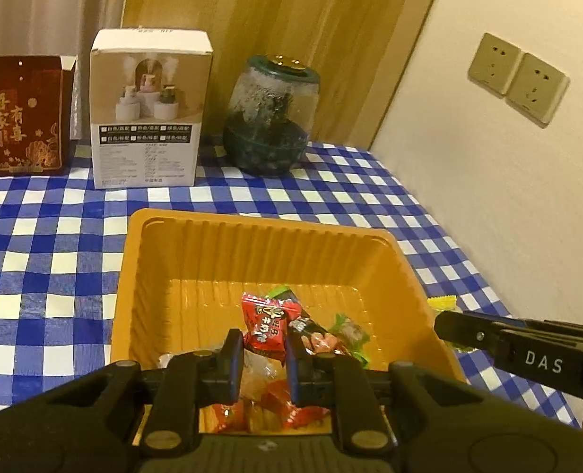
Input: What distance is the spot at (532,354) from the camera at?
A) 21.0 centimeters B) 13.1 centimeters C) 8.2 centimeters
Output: B
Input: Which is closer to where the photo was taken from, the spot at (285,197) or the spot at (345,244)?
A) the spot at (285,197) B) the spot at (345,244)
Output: B
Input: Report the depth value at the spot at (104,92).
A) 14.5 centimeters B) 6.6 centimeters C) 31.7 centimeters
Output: C
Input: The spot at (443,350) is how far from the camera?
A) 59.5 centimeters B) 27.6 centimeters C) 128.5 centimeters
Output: B
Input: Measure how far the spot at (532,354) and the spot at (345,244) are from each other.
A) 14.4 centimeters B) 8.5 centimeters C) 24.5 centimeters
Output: C
